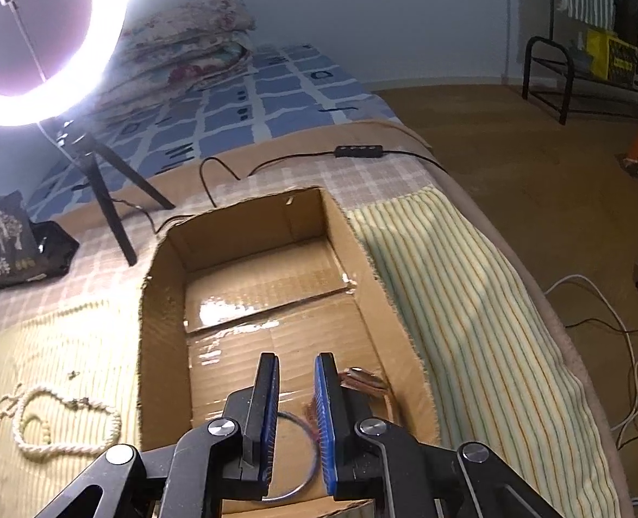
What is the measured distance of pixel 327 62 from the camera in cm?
97.9

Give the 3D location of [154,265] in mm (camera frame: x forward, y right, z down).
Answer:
(272, -145, 5)

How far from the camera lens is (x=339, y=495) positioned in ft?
0.206

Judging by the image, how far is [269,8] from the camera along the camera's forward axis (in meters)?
1.178

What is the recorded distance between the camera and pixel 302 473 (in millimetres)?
193

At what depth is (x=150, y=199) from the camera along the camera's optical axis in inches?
19.02

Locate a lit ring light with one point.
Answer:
[31,22]

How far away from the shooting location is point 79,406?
244 millimetres

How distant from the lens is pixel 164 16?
754 millimetres

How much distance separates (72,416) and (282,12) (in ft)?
5.256

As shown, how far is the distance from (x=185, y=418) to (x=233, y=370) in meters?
0.058

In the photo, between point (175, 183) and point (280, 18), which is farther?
point (280, 18)

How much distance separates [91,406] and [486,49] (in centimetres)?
212.9

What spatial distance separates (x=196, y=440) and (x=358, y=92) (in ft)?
2.592

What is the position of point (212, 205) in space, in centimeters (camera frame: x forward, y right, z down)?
(43.3, -14.3, -7.4)

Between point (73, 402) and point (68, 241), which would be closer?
point (73, 402)

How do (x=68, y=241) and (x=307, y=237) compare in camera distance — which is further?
(x=68, y=241)

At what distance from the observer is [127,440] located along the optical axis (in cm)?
22.0
